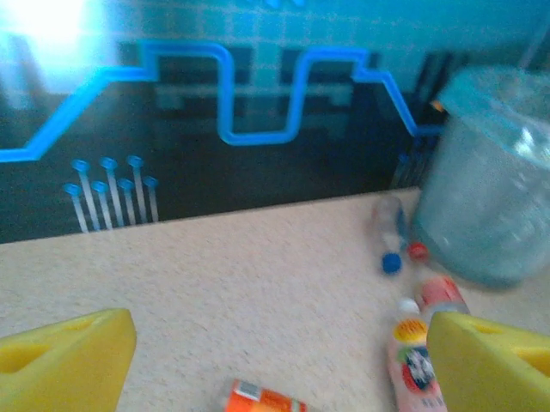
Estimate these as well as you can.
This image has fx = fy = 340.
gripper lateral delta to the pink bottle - 14.6 cm to the right
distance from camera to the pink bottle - 37.2 cm
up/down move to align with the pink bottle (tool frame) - 25.5 cm down
